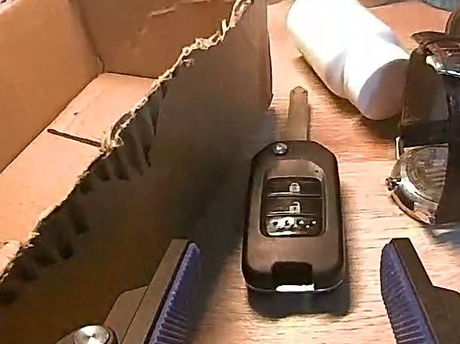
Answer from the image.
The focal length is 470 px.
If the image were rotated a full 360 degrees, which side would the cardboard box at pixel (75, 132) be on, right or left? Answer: left
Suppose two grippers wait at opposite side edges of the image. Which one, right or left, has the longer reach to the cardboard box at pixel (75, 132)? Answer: right
